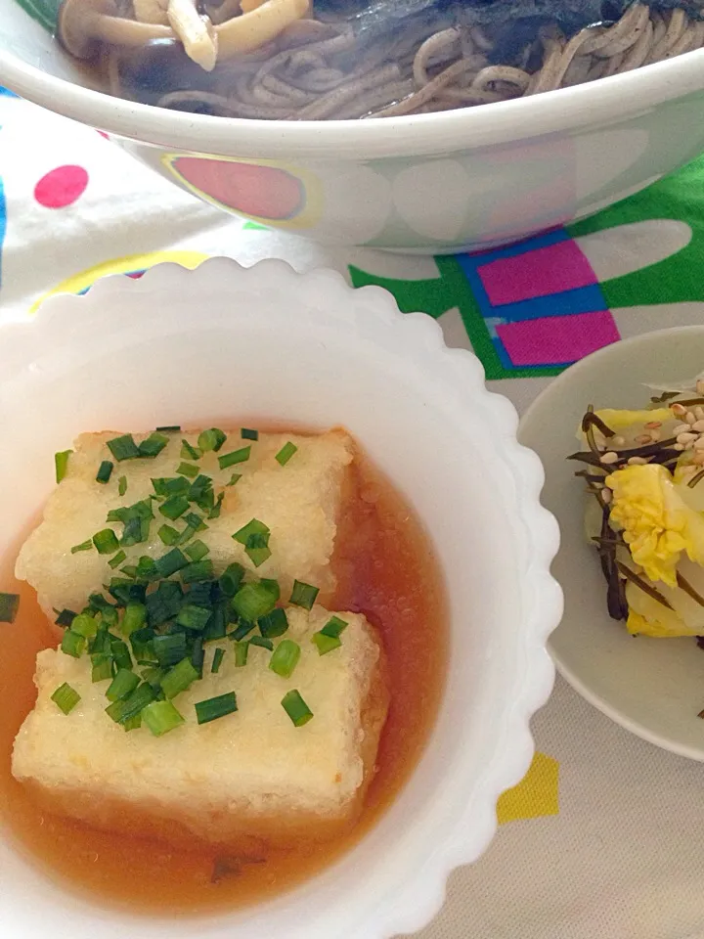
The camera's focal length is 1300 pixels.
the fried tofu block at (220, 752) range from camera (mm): 212
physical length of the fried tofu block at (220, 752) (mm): 62
